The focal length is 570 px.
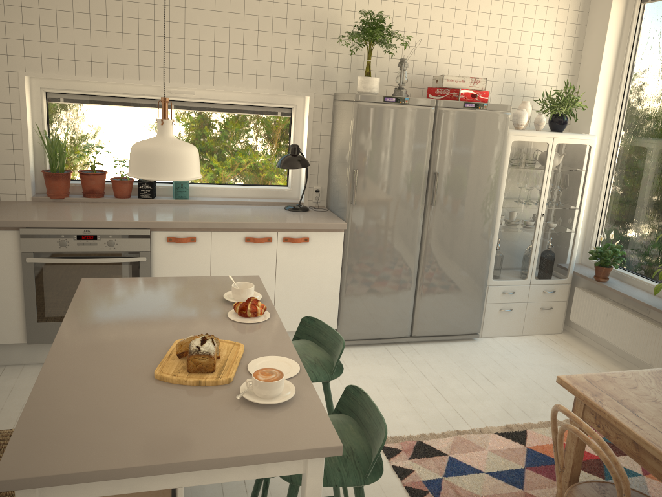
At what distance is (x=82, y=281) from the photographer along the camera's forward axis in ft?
8.23

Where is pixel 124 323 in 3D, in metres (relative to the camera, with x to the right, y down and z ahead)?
(-0.76, 0.29, 2.10)

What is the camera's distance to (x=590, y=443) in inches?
68.7

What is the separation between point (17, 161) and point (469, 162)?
2.99 m

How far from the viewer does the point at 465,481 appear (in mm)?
2705

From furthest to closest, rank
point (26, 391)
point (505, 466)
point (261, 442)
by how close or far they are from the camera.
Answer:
point (26, 391) → point (505, 466) → point (261, 442)

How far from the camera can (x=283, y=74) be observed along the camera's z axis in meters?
4.00

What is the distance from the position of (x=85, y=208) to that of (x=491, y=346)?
302cm

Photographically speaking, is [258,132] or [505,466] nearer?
[505,466]

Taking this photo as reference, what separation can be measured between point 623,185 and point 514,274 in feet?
3.54

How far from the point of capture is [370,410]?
1893 millimetres

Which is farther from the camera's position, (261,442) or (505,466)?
(505,466)

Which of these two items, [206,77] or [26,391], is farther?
[206,77]

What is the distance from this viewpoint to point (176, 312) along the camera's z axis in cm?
224

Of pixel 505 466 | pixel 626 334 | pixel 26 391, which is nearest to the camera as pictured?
pixel 505 466

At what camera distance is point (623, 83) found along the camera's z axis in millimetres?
4369

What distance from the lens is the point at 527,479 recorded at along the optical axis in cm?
276

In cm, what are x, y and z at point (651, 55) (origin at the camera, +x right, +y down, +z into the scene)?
(231, -136, 413)

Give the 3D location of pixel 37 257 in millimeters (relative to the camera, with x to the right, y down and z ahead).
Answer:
(-1700, 75, 3318)

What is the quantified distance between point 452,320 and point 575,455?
2169mm

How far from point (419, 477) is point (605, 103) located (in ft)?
10.8

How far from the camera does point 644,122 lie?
420cm

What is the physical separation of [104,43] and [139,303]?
214 centimetres
